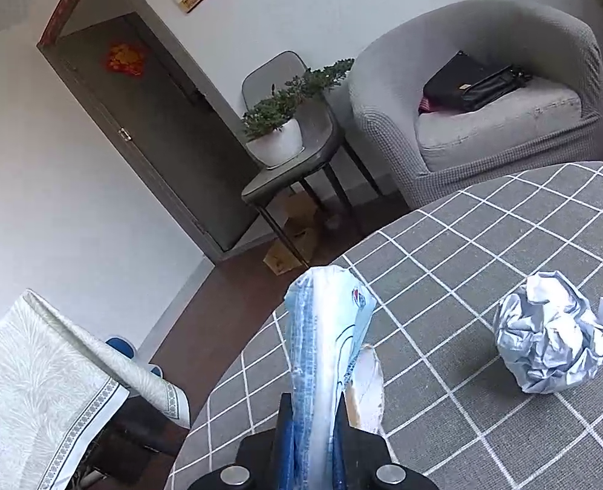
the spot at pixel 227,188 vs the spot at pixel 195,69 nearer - the spot at pixel 195,69
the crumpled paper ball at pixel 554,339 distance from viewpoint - 0.12 meters
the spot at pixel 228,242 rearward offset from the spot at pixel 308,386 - 2.51 meters
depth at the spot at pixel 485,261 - 0.23 meters
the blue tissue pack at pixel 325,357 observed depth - 0.10 meters
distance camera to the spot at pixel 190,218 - 2.43 meters
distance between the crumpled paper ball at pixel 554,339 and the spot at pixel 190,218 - 2.47 meters
